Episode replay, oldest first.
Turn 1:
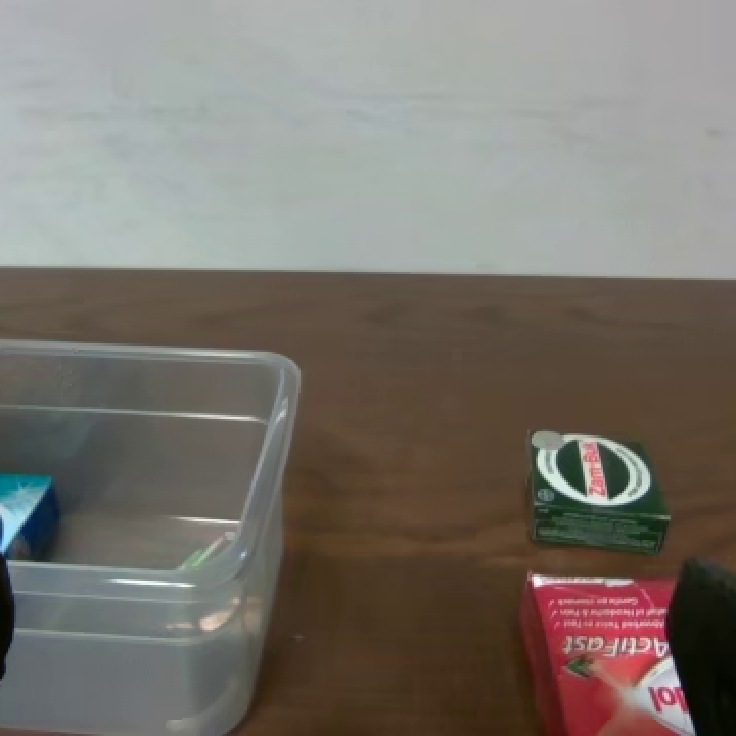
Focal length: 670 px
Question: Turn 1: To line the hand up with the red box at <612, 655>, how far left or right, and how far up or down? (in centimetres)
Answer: It needs 9.6 centimeters right and 11.9 centimeters down.

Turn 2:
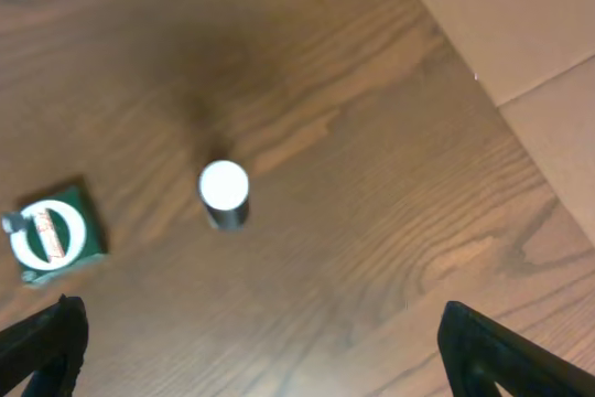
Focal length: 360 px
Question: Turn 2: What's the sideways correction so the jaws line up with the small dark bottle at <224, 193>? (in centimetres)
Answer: Approximately 2.6 centimeters left.

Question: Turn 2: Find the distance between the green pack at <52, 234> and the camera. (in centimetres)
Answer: It's 28.8 centimeters away.

